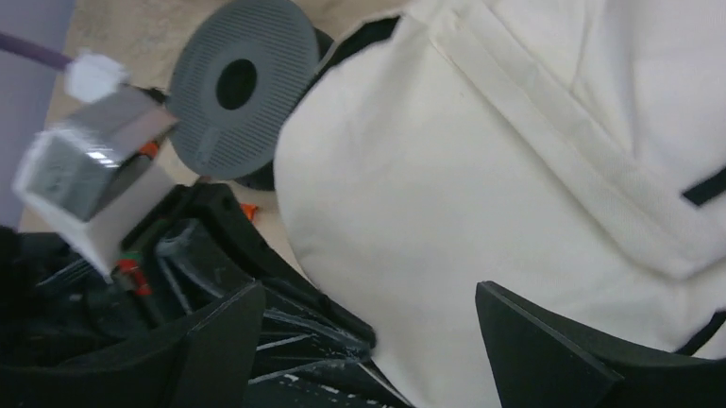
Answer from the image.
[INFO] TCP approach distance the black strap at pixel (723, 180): 7.6cm
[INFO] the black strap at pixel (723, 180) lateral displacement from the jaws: 18.9cm right
